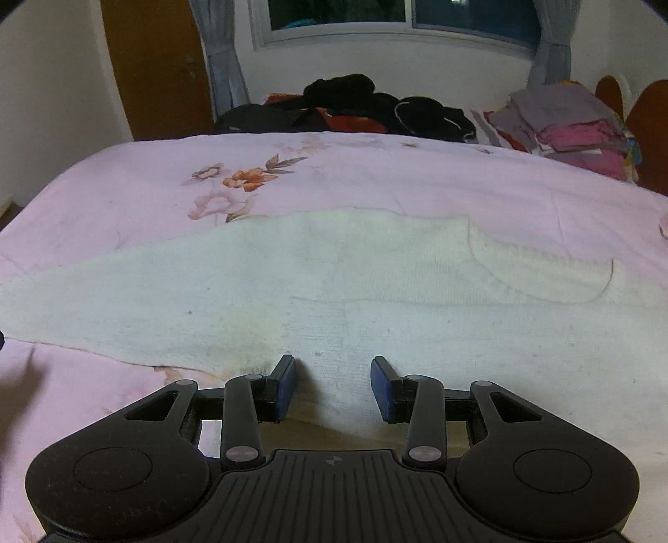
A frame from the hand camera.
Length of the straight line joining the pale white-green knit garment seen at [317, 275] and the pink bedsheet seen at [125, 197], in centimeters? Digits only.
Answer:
30.5
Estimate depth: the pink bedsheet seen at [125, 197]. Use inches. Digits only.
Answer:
12.9
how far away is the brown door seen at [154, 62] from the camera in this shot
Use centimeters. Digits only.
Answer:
142.9
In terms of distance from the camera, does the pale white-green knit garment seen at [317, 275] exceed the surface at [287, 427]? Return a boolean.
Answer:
true
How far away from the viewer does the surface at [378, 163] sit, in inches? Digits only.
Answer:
12.6
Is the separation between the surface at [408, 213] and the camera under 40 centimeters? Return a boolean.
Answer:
true
